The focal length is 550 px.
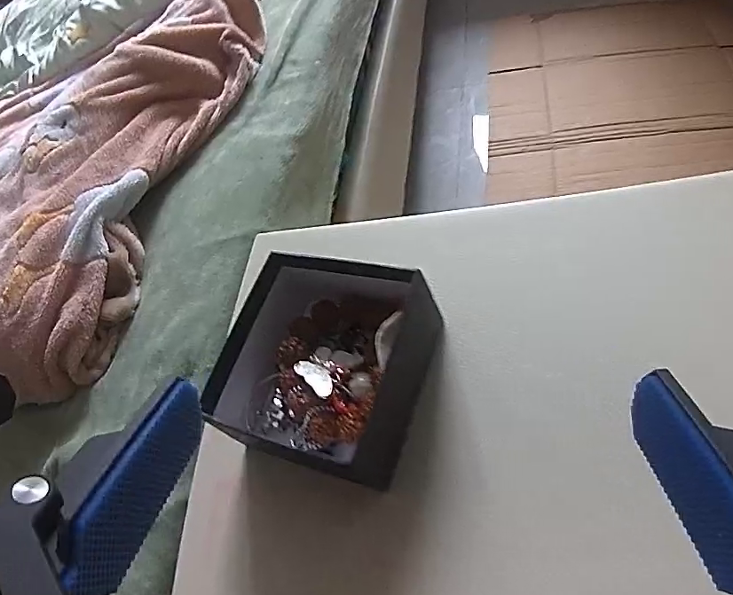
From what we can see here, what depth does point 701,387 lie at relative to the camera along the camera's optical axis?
0.854ft

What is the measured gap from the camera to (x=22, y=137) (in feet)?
1.89

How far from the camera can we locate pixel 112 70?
0.57 meters

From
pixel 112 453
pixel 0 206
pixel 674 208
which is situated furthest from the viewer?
pixel 0 206

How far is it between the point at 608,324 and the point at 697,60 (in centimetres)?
101.3

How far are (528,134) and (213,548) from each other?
953mm

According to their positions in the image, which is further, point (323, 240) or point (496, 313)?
point (323, 240)

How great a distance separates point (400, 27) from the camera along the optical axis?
37.81 inches

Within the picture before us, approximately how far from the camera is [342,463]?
26.0 cm

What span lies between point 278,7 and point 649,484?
0.76 metres

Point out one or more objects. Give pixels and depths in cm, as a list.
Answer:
- jewelry (327, 384): 31.6 cm
- box (394, 402): 29.4 cm

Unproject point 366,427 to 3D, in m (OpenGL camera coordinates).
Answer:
(0.000, -0.065, -0.267)

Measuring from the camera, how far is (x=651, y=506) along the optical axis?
0.24 metres

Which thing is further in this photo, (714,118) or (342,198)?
(714,118)

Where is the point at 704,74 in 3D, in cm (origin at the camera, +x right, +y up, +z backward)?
(71.5, 45.4, -92.6)

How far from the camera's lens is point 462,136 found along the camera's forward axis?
1.08 m

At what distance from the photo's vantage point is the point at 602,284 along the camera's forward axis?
1.046ft

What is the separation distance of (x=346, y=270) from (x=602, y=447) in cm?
18.2
